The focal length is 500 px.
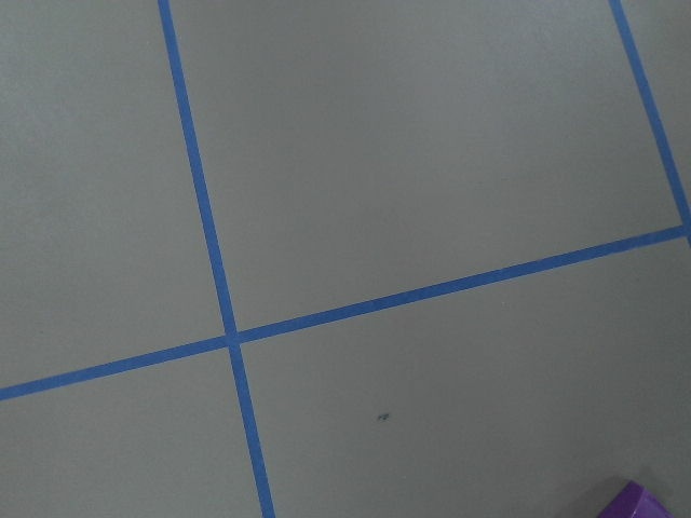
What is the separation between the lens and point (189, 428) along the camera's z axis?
0.418 meters

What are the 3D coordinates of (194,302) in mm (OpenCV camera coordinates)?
(-129, 35, 430)

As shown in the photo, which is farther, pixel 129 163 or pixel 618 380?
pixel 129 163

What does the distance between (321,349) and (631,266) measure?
272 mm

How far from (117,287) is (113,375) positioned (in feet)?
0.243

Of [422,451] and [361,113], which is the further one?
[361,113]

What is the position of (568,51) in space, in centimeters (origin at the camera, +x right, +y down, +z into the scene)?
(20.0, -18.9, 45.0)

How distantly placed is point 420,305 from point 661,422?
21.8cm

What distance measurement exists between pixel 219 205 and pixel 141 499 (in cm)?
25.3

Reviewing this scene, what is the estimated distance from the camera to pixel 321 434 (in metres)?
0.415

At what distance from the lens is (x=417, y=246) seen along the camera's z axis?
43.2 cm

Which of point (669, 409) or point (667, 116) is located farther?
point (667, 116)

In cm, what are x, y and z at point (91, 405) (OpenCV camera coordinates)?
(-21.4, 12.1, 42.2)

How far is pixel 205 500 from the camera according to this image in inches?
16.19

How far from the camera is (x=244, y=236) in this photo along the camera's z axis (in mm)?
436

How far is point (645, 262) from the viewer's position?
1.398 ft

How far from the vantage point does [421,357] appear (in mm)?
421

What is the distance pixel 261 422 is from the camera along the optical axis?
1.370ft

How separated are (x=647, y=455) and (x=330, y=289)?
29.2 centimetres

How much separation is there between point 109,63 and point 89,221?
14.8 cm

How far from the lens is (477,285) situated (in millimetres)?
427
